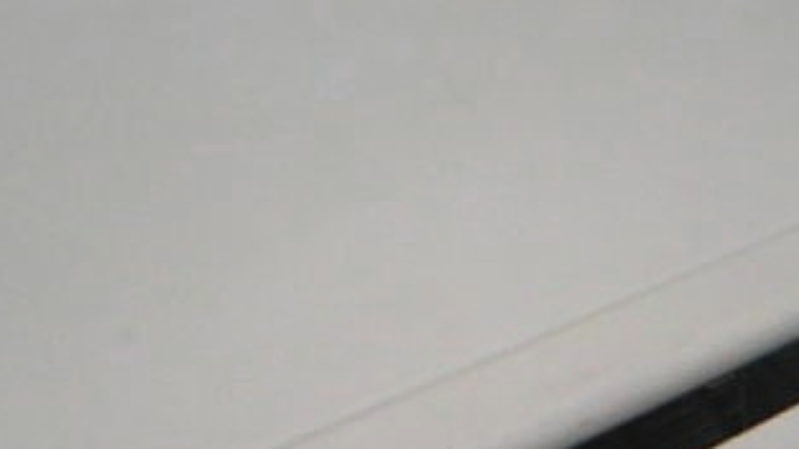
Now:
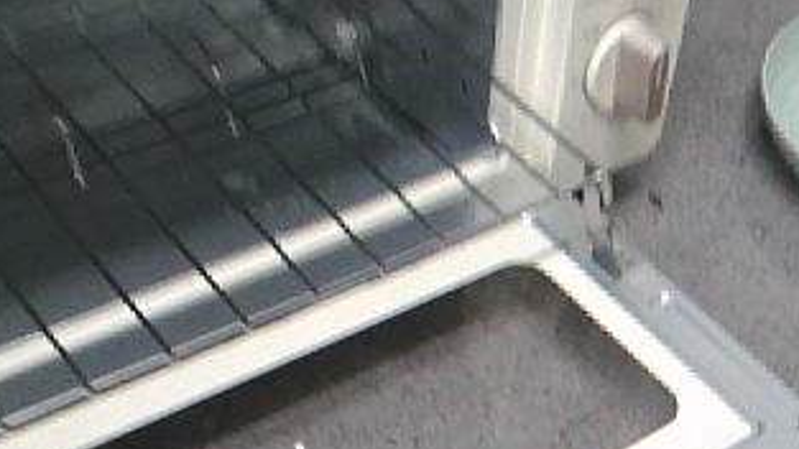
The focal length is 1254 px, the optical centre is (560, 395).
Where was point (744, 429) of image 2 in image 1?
out of view
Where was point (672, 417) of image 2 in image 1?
out of view
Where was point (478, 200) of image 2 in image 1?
out of view
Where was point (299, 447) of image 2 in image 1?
out of view
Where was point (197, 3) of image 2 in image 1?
hidden
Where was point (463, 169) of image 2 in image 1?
out of view
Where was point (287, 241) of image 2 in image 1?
out of view
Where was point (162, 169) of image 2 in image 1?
out of view
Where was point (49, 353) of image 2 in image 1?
out of view
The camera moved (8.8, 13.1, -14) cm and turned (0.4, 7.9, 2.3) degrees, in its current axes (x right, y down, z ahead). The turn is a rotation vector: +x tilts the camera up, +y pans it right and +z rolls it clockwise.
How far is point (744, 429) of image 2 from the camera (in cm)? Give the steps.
Same point in image 1: out of view, so can't triangulate
Depth by eye ≈ 40.3 cm
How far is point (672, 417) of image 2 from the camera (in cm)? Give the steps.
Same point in image 1: out of view, so can't triangulate
Depth by eye ≈ 41.7 cm
